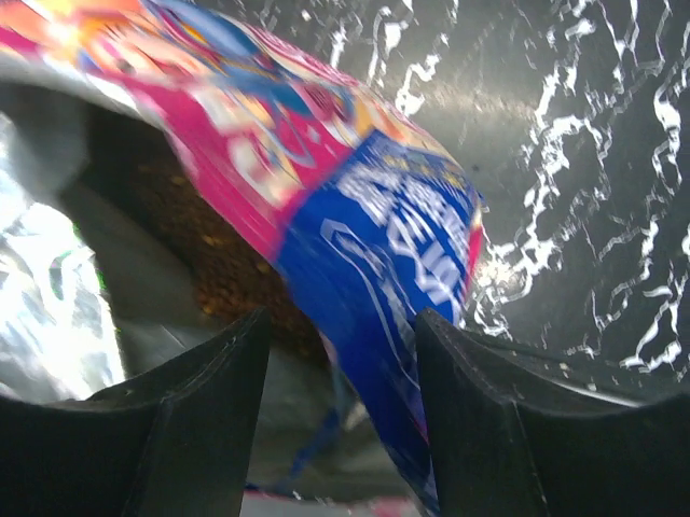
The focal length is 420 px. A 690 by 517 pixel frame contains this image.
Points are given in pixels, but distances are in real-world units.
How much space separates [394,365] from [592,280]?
1.114 ft

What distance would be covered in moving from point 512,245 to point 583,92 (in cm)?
14.5

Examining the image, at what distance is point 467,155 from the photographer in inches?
15.32

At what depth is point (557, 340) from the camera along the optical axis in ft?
1.38

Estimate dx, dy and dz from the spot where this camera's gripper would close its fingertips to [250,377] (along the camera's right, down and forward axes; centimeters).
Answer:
(-2.5, 1.3, -3.0)

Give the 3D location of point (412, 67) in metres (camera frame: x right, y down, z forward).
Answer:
(0.060, -0.175, 0.377)

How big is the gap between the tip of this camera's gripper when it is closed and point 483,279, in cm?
29.9

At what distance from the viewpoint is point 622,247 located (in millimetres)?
389

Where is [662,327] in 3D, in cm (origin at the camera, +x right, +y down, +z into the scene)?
(30.5, 6.3, 40.2)

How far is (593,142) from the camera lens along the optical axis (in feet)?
1.22

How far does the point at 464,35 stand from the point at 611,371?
35.2 cm

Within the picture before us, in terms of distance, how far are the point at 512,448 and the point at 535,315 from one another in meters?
0.39

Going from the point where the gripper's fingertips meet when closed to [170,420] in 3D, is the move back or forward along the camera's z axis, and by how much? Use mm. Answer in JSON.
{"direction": "back", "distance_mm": 83}

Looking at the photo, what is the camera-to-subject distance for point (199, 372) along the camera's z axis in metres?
0.09

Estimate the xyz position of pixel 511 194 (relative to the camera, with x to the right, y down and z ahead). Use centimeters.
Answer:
(15.4, -6.4, 39.2)

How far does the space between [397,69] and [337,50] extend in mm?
57

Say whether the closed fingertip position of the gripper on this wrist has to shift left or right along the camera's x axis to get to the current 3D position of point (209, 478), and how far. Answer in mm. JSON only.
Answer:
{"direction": "left", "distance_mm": 26}

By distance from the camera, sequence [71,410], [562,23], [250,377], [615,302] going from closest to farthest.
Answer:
[71,410] < [250,377] < [562,23] < [615,302]

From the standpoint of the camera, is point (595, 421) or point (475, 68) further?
point (475, 68)

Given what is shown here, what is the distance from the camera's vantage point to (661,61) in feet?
1.15

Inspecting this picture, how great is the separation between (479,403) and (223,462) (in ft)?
0.19

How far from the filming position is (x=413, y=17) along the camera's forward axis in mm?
367

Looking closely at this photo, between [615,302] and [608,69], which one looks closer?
[608,69]

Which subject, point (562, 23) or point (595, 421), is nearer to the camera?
point (595, 421)

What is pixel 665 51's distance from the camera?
347mm

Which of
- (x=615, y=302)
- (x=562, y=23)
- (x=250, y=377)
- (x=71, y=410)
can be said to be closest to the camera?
(x=71, y=410)

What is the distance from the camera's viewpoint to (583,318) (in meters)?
0.41
